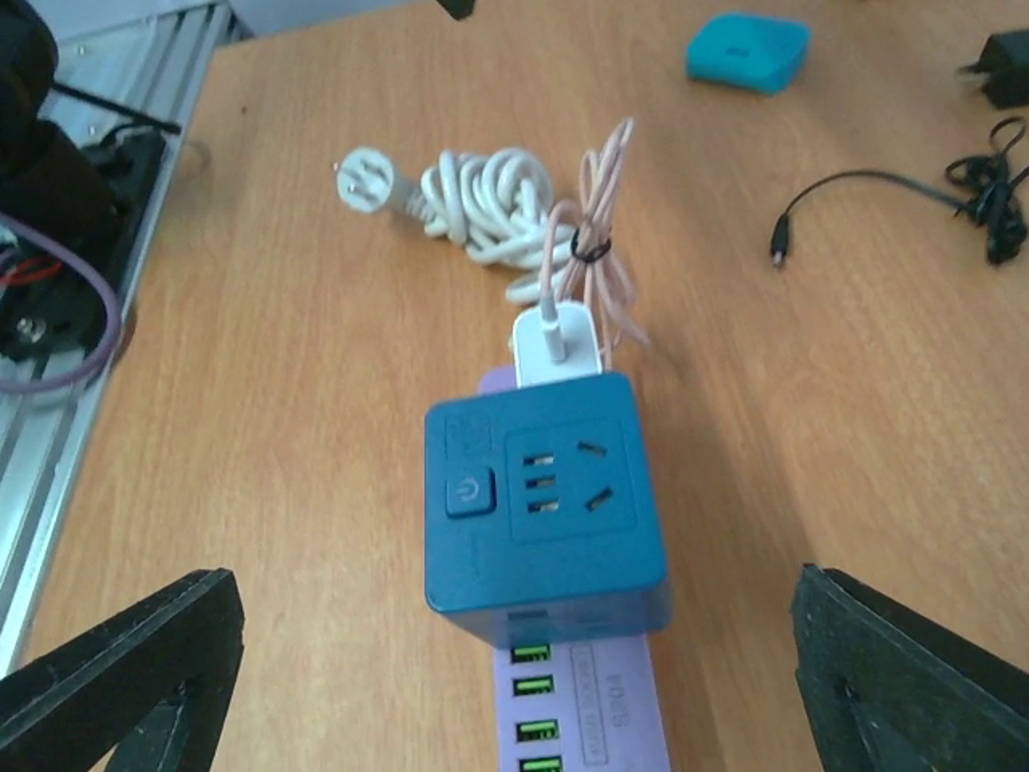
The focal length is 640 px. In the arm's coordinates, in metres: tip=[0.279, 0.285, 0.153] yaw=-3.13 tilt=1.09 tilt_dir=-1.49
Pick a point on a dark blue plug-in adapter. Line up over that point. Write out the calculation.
Dark blue plug-in adapter: pixel (544, 546)
Going straight down, the gripper lands at: (563, 719)
Gap right in the picture ≈ 0.000 m
Gap up in the picture ≈ 0.029 m
Picture right, in the arm's axes = (cos(yaw), sin(yaw)) = (cos(-3.13), sin(-3.13)) = (-1.000, -0.012)
Picture up, in the arm's axes = (-sin(yaw), cos(yaw)) = (0.012, -1.000)
Move = gap right * picture right + gap up * picture up = 0.000 * (-1.000, -0.012) + 0.029 * (0.012, -1.000) = (0.000, -0.029) m
Goal = tip + move = (0.279, 0.285) + (0.000, -0.029) = (0.279, 0.256) m
Length of the move = sqrt(0.000^2 + (-0.029)^2) = 0.029 m
Lined up before moving (within 0.02 m)? 0.029 >= 0.02, so no
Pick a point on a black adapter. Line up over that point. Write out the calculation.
Black adapter: pixel (1002, 63)
Going straight down, the gripper lands at: (563, 719)
Gap right in the picture ≈ 0.241 m
Gap up in the picture ≈ 0.300 m
Picture right, in the arm's axes = (cos(yaw), sin(yaw)) = (cos(-3.13), sin(-3.13)) = (-1.000, -0.012)
Picture up, in the arm's axes = (-sin(yaw), cos(yaw)) = (0.012, -1.000)
Move = gap right * picture right + gap up * picture up = 0.241 * (-1.000, -0.012) + 0.300 * (0.012, -1.000) = (-0.237, -0.303) m
Goal = tip + move = (0.279, 0.285) + (-0.237, -0.303) = (0.042, -0.018) m
Length of the move = sqrt((-0.237)^2 + (-0.303)^2) = 0.385 m
Lined up before moving (within 0.02 m)? 0.385 >= 0.02, so no
